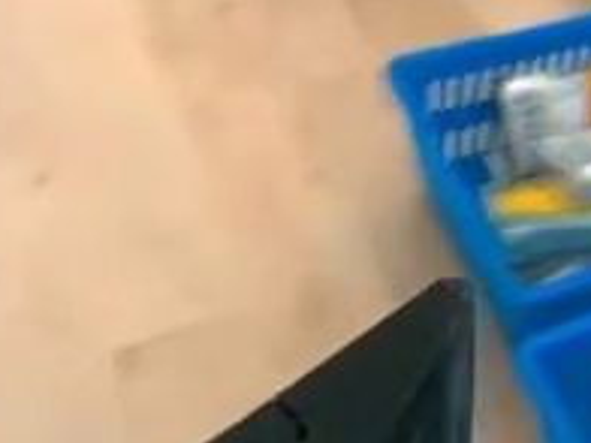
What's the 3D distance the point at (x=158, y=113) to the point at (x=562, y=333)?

About 8.1 in.

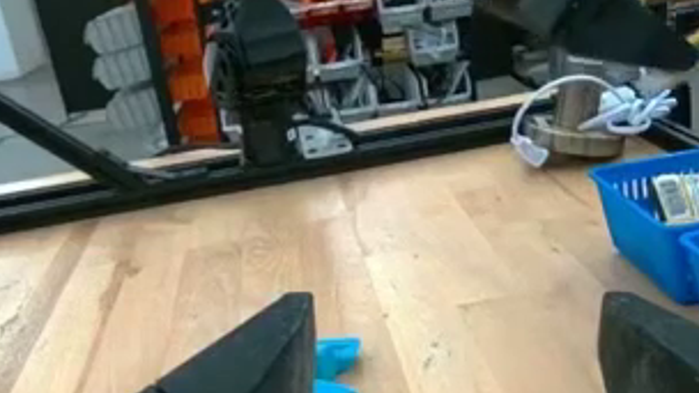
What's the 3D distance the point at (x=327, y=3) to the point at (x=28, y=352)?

About 76.6 in.

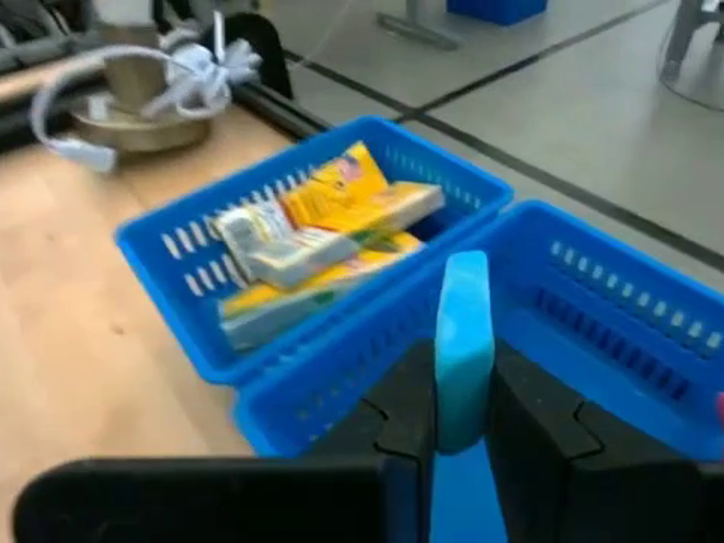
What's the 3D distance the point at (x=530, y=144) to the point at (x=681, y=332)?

About 73.1 in.

